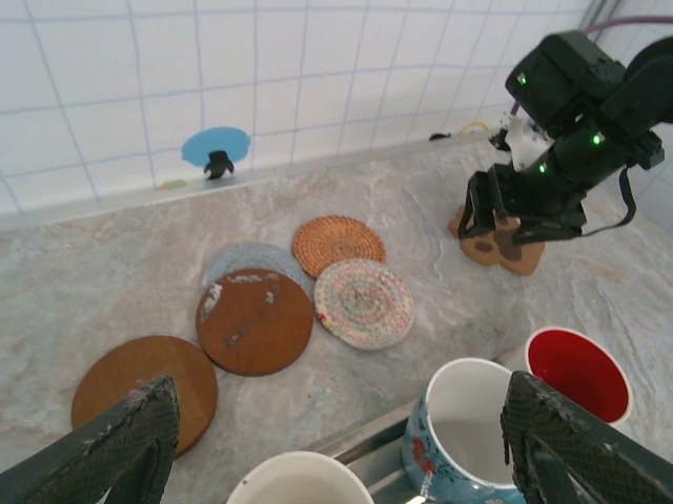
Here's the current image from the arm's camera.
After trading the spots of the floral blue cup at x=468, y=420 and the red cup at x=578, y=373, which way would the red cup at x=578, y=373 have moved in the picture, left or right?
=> Left
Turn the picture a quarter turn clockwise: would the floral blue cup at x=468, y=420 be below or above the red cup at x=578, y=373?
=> Above
